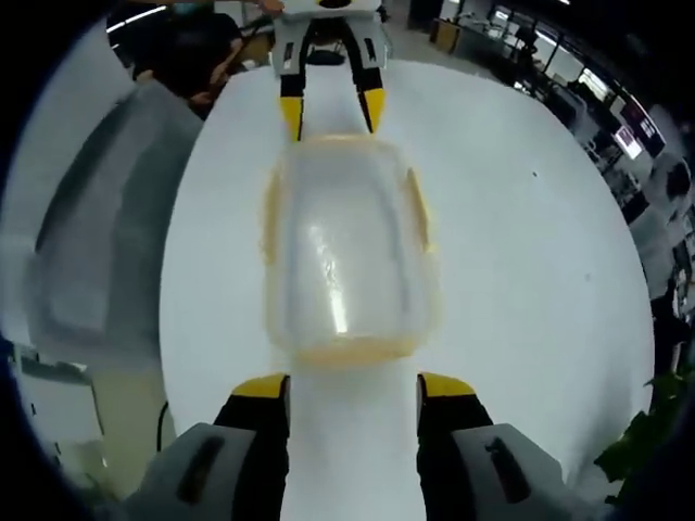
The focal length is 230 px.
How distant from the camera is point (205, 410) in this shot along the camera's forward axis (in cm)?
15.8

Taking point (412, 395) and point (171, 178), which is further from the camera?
point (171, 178)

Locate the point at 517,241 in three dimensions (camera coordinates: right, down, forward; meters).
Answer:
(0.217, -0.032, 0.241)

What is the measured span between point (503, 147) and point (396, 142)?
22.8cm

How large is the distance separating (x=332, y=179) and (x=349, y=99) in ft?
0.70

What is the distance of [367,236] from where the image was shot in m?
0.23

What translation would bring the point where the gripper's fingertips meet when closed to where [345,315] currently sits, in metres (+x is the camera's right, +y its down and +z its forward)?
(-0.016, -0.012, 0.074)

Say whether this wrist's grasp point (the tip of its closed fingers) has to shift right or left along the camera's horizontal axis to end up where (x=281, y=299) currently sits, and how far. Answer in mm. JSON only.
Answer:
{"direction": "left", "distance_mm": 75}

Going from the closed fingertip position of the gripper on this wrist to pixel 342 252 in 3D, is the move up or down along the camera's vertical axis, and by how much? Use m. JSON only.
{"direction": "up", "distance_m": 0.069}

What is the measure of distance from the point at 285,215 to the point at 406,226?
13.1 cm

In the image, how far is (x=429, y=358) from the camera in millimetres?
190

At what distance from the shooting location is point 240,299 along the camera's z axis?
0.20 m

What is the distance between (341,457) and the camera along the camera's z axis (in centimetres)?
15.3

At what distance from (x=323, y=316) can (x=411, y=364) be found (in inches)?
3.56

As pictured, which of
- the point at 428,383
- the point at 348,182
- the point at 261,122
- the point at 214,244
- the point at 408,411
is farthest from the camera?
the point at 261,122

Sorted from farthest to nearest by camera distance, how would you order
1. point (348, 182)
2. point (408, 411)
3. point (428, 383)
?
point (348, 182), point (408, 411), point (428, 383)

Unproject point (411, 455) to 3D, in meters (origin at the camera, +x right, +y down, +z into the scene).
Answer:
(0.056, 0.176, 0.154)

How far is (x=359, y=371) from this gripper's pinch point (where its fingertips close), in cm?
6.7

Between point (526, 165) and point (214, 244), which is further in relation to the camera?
point (526, 165)

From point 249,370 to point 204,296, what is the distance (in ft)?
0.29

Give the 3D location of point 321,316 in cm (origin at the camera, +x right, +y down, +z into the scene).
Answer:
(-2.6, 4.5, 20.1)

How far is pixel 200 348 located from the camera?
181mm

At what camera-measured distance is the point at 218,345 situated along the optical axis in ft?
0.60

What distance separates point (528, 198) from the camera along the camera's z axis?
27.4 cm

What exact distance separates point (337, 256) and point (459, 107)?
426mm

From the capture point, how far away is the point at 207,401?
0.16 m
